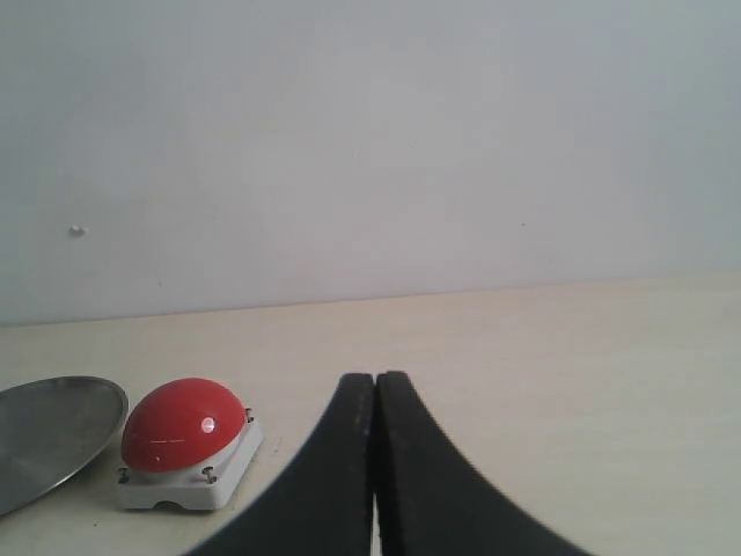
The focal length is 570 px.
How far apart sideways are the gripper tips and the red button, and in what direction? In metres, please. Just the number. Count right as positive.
-0.128
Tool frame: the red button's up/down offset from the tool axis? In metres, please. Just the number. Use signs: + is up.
-0.180
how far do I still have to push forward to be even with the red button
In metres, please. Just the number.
0.247
